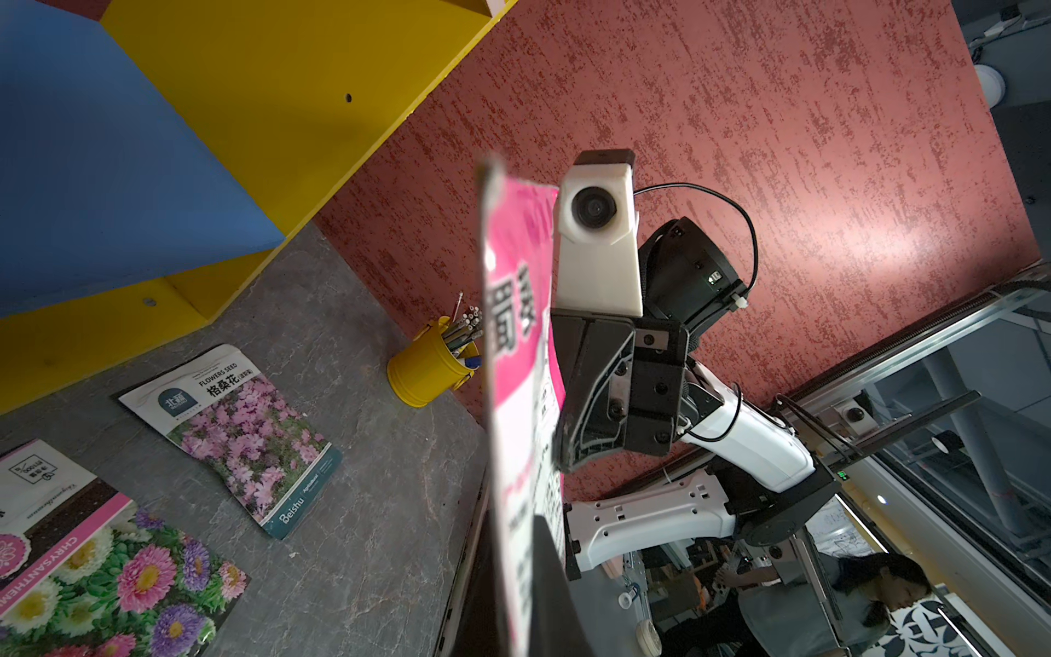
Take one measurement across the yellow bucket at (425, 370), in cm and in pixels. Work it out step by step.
Real size ≈ 8.8 cm
Edges: (414, 339), (442, 392)
Apparent size = √((442 − 414)² + (392 − 339)²) = 60 px
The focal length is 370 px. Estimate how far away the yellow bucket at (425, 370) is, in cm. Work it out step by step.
Depth = focal length × real size ÷ apparent size = 370 × 8.8 ÷ 60 = 54.3 cm
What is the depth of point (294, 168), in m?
0.320
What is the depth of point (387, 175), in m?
0.660
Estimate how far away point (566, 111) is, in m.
0.602
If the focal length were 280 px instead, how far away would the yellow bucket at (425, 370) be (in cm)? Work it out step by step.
Depth = focal length × real size ÷ apparent size = 280 × 8.8 ÷ 60 = 41.1 cm
